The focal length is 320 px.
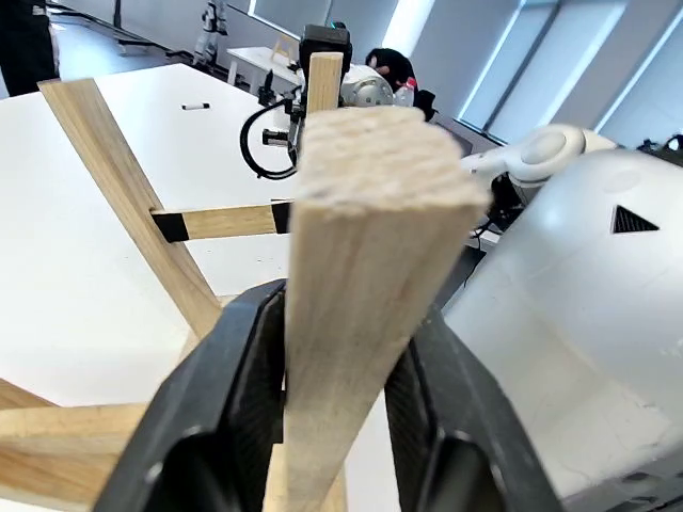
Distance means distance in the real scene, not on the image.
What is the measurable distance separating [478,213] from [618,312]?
0.191 m

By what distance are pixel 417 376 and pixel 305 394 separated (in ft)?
0.096

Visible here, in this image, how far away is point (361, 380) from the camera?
2.83 inches

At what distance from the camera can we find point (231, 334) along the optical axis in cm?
6.7

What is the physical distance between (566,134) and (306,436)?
0.363 m

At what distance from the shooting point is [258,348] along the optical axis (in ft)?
0.215

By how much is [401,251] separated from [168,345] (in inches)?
13.15

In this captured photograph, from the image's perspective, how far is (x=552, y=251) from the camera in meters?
0.219

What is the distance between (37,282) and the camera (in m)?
0.320

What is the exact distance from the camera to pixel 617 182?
202 millimetres

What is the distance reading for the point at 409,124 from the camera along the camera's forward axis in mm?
64

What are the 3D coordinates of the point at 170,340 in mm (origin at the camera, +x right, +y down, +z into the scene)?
(-172, 69, 327)

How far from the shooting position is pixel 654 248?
17.2cm

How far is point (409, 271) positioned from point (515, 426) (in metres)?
0.032

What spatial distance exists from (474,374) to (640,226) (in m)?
0.191

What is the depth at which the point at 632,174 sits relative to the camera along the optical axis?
20.0 cm

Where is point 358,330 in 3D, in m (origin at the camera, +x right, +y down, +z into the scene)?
(0.003, 0.011, 0.061)

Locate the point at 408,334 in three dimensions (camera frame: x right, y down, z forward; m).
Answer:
(0.013, 0.012, 0.062)
